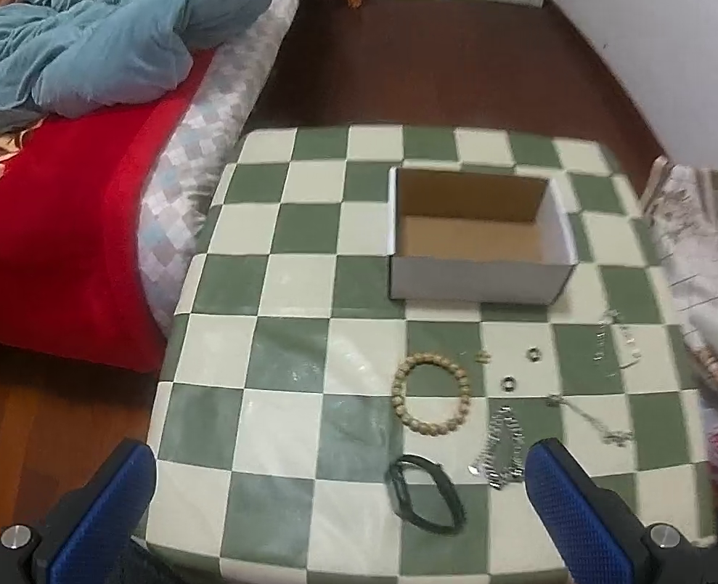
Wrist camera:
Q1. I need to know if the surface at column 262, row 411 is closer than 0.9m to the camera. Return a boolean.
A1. True

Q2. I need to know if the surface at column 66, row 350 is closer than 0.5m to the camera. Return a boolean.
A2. False

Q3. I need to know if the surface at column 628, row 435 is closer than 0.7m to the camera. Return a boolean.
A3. True

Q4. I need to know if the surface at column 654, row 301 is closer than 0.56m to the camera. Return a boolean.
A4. True

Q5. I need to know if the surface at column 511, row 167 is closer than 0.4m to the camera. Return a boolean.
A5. False

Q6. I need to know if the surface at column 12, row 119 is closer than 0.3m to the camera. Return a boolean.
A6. False

